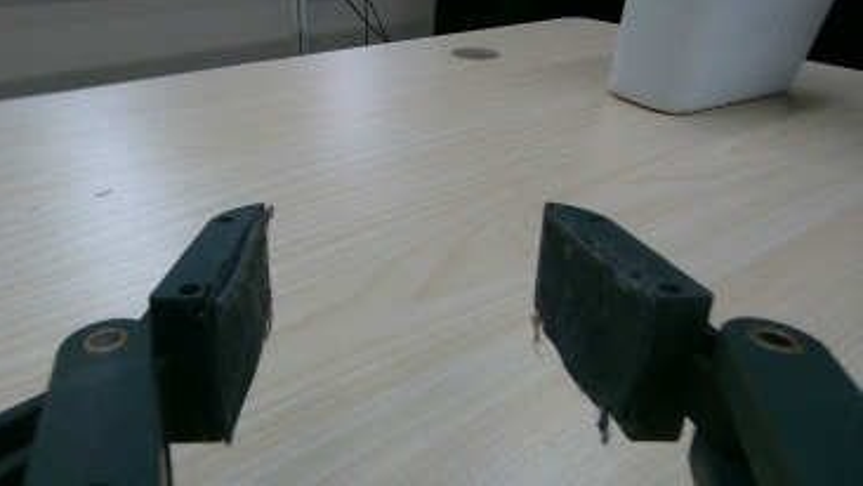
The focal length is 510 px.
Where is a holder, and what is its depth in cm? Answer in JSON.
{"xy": [725, 20], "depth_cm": 32.5}
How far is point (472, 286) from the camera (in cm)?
20.1
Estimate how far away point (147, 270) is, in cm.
20.9
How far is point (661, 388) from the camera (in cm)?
7.1
